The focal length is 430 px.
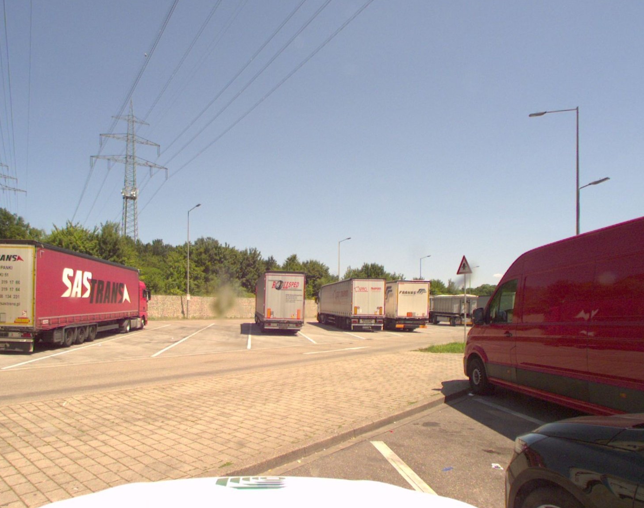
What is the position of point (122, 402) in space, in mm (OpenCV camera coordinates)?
(-3086, 2236, 5988)

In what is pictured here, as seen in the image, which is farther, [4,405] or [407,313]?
[407,313]

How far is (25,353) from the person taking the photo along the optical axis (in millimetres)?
13596

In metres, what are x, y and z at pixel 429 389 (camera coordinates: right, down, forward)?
(1.94, 2.53, 8.31)

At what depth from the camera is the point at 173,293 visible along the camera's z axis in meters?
48.2

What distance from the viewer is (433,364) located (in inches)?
471

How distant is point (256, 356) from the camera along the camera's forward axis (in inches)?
581

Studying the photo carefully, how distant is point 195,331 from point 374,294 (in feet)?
44.4

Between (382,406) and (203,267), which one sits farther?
(203,267)

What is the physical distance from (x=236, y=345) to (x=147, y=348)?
14.4ft

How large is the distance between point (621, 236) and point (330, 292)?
35.8 meters

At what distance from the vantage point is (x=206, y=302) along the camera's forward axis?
49.1m

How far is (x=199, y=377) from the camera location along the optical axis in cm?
948

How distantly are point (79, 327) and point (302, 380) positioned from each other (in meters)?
13.4

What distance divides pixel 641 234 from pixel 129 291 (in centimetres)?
2463

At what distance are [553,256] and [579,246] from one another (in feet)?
1.67

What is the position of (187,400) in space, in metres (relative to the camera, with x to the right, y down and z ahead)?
(-2.16, 2.29, 6.38)

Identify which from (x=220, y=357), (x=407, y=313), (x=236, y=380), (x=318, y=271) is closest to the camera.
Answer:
(x=236, y=380)

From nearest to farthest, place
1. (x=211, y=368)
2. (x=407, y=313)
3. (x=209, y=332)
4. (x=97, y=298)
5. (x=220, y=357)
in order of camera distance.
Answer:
(x=211, y=368) → (x=220, y=357) → (x=97, y=298) → (x=209, y=332) → (x=407, y=313)

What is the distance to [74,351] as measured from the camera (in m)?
14.8

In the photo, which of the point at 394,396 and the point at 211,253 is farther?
the point at 211,253

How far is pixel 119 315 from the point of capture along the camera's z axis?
22397 millimetres

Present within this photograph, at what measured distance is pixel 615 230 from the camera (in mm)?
5660
